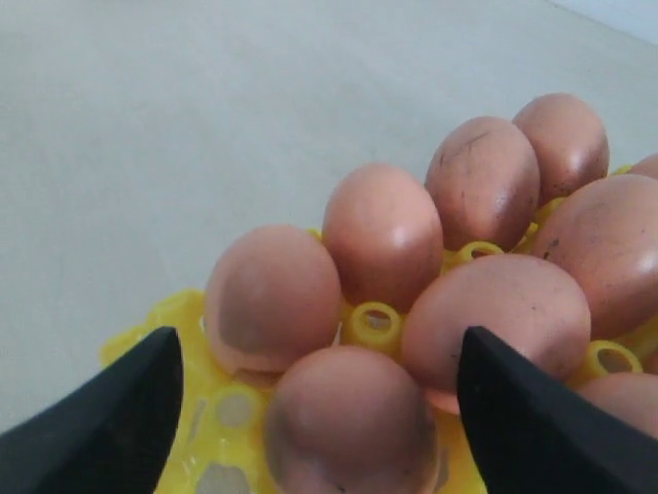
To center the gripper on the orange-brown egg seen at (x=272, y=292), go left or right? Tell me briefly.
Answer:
left
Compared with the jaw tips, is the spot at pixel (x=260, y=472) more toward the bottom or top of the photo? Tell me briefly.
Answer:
The spot at pixel (x=260, y=472) is closer to the bottom edge than the jaw tips.
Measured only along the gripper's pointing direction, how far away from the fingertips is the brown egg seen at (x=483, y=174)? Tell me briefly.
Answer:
The brown egg seen at (x=483, y=174) is 7.6 cm ahead.
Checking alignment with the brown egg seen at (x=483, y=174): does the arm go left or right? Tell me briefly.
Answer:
Easy: right.
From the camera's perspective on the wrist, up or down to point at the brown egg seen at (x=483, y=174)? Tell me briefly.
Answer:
That's a move up.
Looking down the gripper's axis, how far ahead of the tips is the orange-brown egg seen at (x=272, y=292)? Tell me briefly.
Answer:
That'd be 2.5 cm.
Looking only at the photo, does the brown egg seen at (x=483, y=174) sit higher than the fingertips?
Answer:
Yes.
